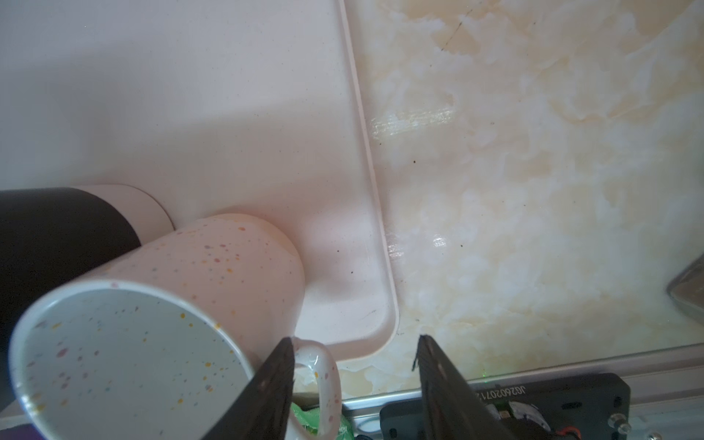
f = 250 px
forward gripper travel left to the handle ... 0.7 cm
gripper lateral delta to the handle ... left by 1.6 cm
